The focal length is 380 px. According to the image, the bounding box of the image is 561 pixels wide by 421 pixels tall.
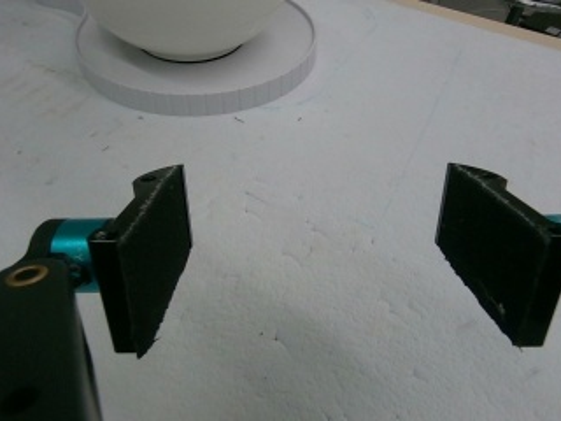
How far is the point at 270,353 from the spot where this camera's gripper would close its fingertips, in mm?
56

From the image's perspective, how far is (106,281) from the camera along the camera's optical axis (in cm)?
7.5

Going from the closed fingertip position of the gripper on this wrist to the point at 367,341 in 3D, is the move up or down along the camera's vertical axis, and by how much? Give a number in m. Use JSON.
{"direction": "down", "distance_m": 0.043}

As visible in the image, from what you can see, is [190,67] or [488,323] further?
[190,67]

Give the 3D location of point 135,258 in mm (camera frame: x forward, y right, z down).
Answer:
(79, -30, 10)

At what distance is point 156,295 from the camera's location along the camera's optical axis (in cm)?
8.8

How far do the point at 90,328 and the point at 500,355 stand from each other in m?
0.154

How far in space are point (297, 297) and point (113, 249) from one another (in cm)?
9.5

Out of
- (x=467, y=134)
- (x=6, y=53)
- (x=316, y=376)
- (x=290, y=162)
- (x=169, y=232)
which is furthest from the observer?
(x=6, y=53)

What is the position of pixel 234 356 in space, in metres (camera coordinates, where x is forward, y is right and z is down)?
(0.139, -0.017, 0.053)

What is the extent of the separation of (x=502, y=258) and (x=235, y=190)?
130 mm

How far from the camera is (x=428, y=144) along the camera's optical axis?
220 mm

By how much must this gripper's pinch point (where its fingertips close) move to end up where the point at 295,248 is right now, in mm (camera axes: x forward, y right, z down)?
(58, -3, 10)

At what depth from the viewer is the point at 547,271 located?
0.241 feet

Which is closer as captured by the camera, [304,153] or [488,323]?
[488,323]

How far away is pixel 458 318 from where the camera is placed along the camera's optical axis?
152 mm

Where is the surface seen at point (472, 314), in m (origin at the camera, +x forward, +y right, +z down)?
(0.153, 0.078, 0.042)

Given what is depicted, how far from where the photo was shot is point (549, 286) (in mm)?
75

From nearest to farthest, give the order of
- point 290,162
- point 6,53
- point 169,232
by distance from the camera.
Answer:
point 169,232
point 290,162
point 6,53

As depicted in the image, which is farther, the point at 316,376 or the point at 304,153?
the point at 304,153

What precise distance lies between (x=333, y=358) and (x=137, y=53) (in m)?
0.218

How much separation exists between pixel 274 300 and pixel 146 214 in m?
0.082

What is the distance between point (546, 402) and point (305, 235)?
0.108m

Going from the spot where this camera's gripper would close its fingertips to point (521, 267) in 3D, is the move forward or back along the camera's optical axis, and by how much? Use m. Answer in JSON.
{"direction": "back", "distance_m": 0.034}

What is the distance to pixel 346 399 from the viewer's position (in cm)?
13.1

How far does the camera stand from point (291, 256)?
16.7cm

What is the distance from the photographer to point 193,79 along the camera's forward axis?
0.229 m
